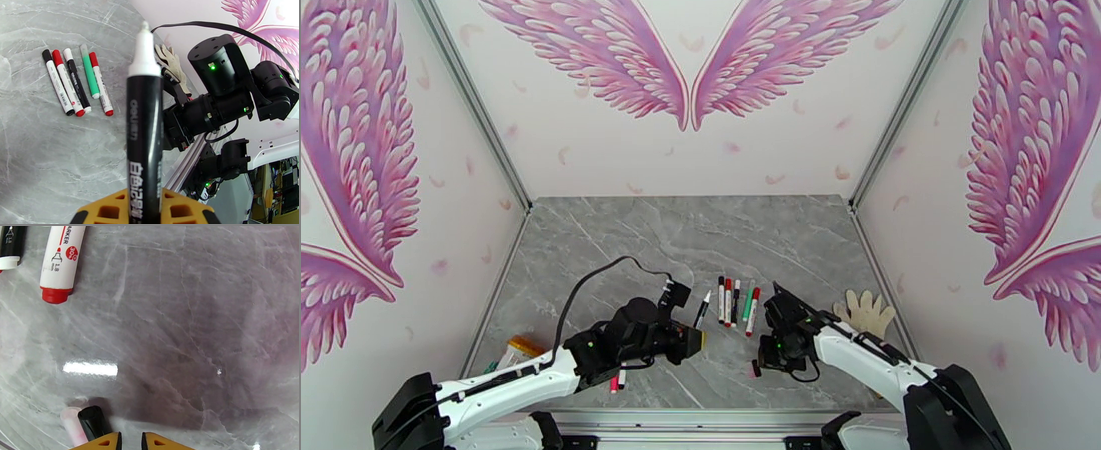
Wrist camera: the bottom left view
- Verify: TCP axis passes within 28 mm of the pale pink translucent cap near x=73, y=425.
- No
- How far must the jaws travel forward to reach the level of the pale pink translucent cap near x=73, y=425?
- About 0.5 in
